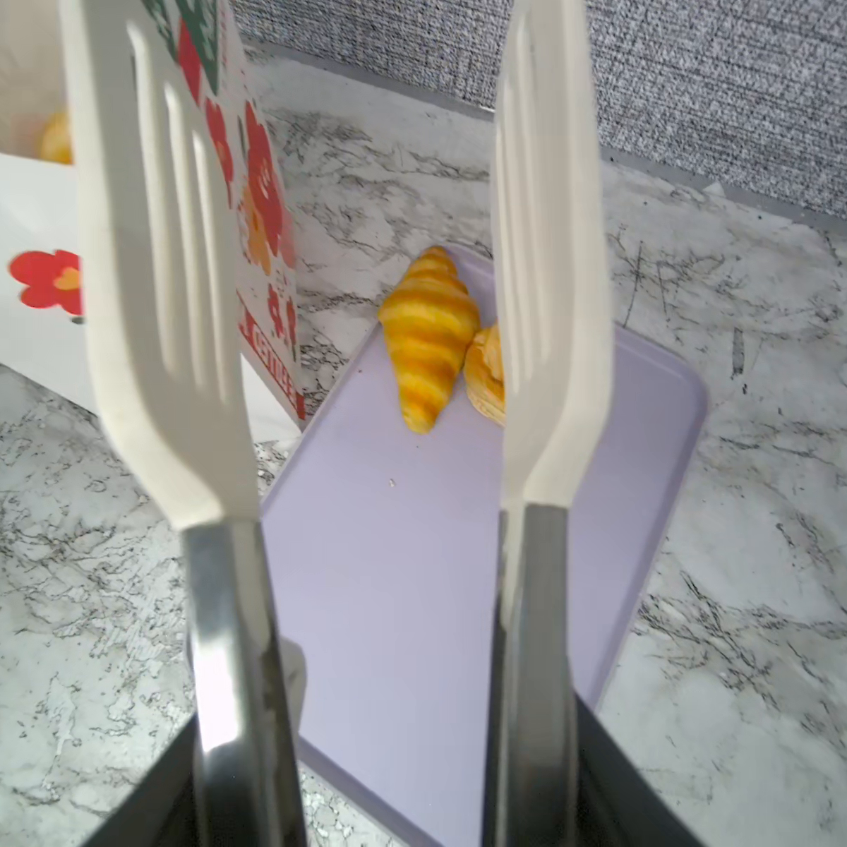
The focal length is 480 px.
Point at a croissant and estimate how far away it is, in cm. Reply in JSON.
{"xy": [428, 313], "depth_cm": 36.0}
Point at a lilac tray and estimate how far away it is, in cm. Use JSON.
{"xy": [381, 507], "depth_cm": 36.5}
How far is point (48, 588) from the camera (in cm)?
35.4
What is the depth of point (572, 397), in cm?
6.8
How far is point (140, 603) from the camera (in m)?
0.350
